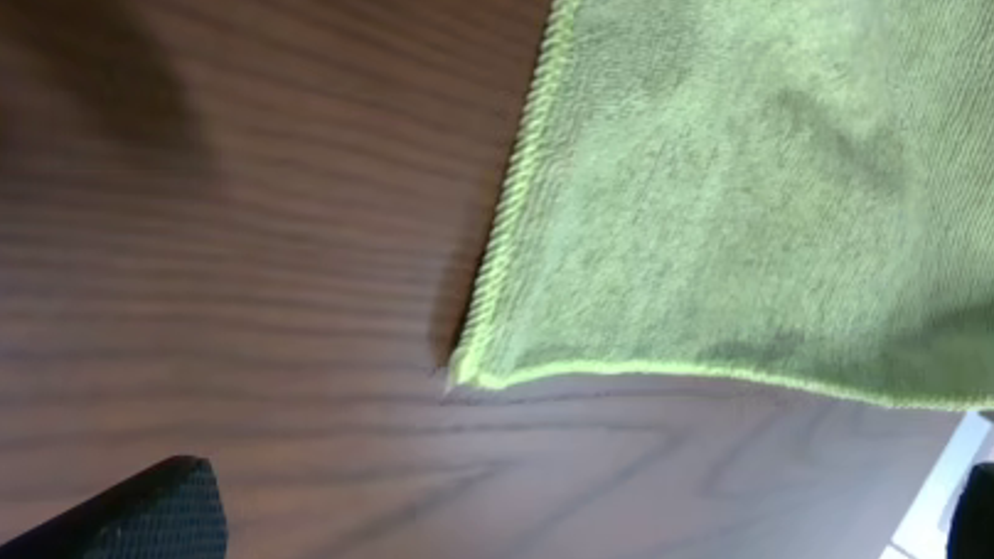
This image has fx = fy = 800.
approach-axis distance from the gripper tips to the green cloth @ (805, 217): 16.2cm
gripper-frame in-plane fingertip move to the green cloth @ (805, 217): 7.4cm right; 4.1cm down
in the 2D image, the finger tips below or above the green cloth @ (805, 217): below
